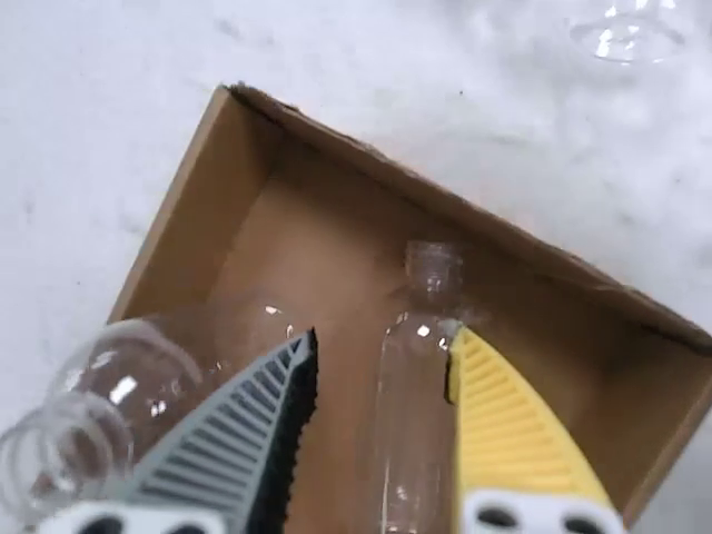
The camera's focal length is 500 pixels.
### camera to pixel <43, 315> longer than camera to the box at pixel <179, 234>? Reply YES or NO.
YES

